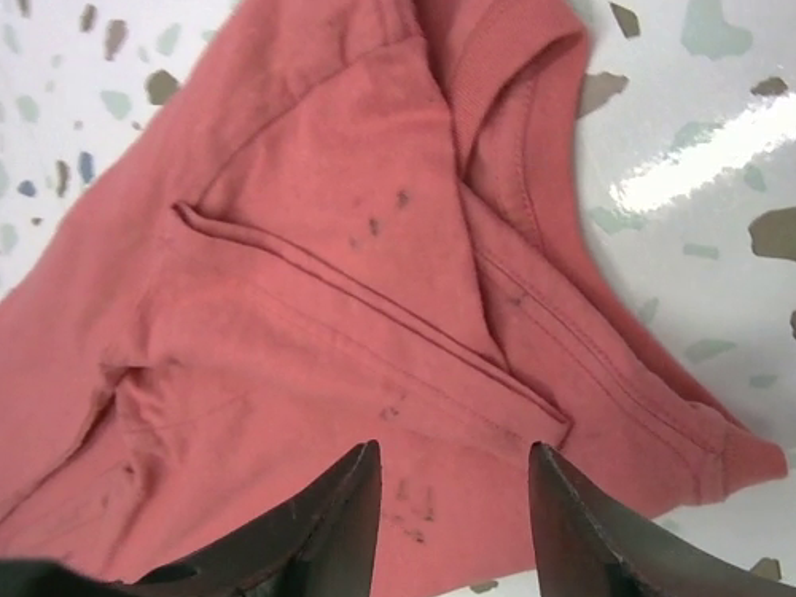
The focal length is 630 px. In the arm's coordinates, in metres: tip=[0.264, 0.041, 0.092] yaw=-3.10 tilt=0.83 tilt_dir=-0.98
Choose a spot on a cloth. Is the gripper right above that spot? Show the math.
Cloth: at (330, 257)
Where the gripper would land: (553, 403)
Gap right in the image ≈ -0.096 m
Gap up in the image ≈ 0.046 m
Image right, in the arm's axes = (cos(yaw), sin(yaw)) = (cos(-3.10), sin(-3.10)) = (-0.999, -0.042)
Image up, in the arm's axes = (-sin(yaw), cos(yaw)) = (0.042, -0.999)
Move = gap right * image right + gap up * image up = -0.096 * (-0.999, -0.042) + 0.046 * (0.042, -0.999) = (0.098, -0.042) m
Goal = tip + move = (0.264, 0.041) + (0.098, -0.042) = (0.362, -0.001) m
Length of the move = sqrt(0.098^2 + (-0.042)^2) = 0.107 m
Lined up (within 0.02 m)? 0.107 >= 0.02, so no
